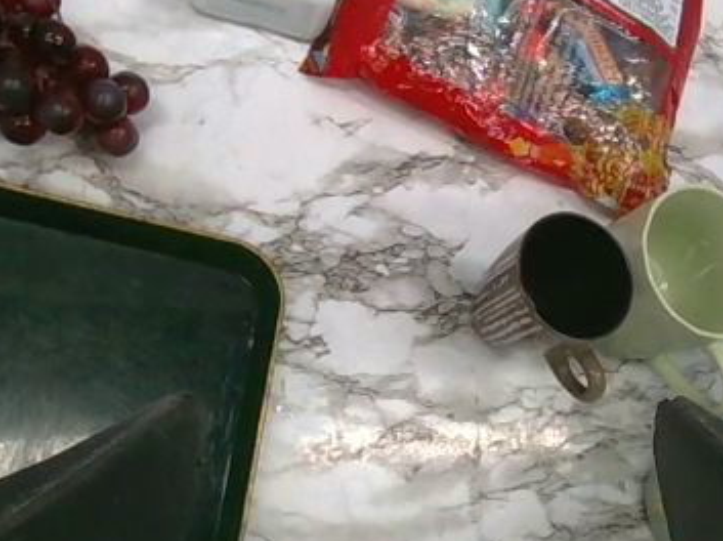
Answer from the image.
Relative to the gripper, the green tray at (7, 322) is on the left.
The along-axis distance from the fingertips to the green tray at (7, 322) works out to 15 cm.
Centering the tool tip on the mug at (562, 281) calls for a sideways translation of 6 cm to the right.
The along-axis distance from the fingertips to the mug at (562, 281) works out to 22 cm.
